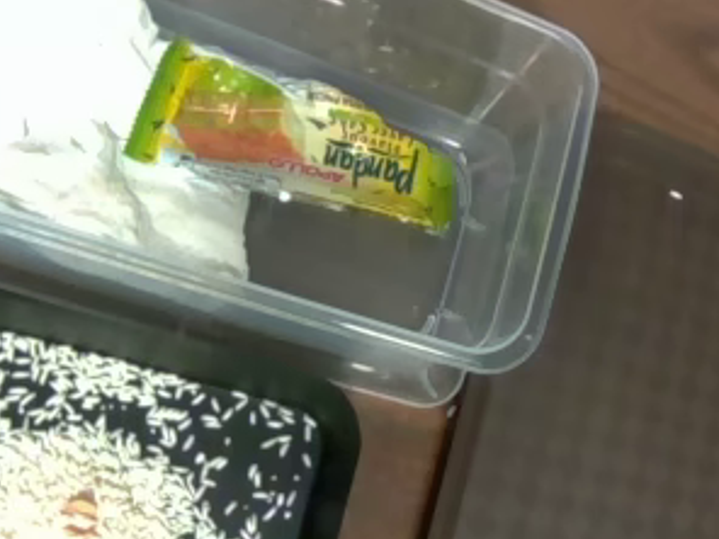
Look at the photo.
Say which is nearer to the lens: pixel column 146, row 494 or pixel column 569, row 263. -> Pixel column 146, row 494
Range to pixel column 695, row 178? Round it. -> Roughly 0.40 m
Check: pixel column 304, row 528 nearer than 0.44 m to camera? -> Yes
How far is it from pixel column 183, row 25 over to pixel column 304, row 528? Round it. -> Roughly 0.23 m
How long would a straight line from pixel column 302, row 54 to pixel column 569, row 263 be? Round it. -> Roughly 0.16 m
